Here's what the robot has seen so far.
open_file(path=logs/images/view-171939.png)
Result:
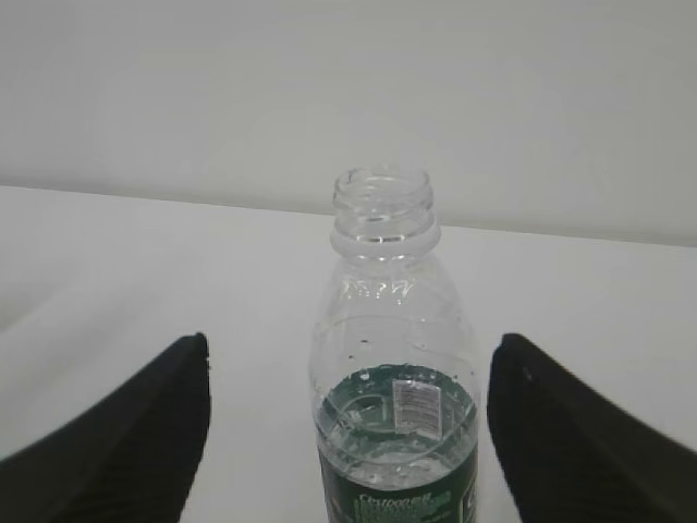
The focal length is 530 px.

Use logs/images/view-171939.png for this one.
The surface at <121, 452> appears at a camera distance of eight centimetres.
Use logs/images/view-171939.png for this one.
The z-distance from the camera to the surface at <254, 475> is twenty-seven centimetres.
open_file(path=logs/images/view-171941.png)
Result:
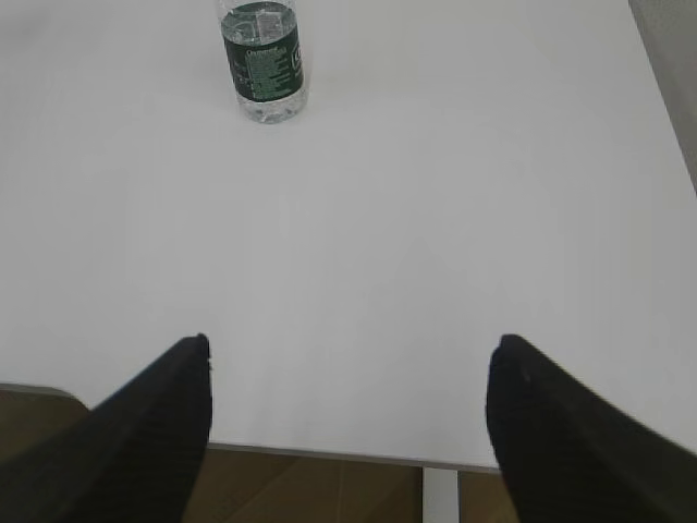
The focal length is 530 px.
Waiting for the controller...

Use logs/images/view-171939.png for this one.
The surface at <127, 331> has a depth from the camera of thirty-eight centimetres.
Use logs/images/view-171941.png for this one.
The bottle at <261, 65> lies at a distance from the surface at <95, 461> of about thirty-eight centimetres.
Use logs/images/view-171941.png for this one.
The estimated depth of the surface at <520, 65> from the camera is fifty-one centimetres.
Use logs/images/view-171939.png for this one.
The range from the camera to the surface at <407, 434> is seventeen centimetres.
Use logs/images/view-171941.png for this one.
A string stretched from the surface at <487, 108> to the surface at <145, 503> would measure forty-five centimetres.
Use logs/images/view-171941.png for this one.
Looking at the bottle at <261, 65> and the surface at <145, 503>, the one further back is the bottle at <261, 65>.
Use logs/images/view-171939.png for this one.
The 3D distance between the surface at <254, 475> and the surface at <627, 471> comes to twenty-four centimetres.
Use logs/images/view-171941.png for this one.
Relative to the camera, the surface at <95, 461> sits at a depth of seven centimetres.
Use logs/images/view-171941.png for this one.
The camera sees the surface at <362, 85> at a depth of forty-nine centimetres.
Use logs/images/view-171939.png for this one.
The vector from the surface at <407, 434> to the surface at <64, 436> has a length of twelve centimetres.
